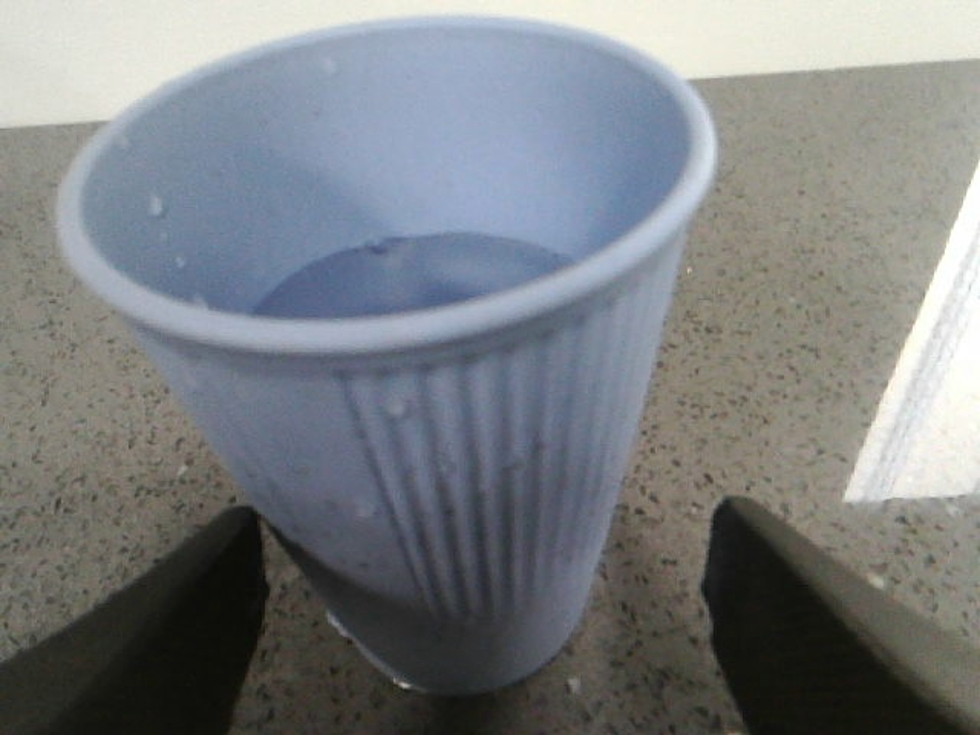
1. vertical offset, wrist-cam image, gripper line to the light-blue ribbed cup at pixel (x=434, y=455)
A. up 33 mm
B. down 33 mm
A
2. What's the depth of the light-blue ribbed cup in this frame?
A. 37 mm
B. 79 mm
B
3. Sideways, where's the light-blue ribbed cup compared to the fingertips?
Left 8 mm
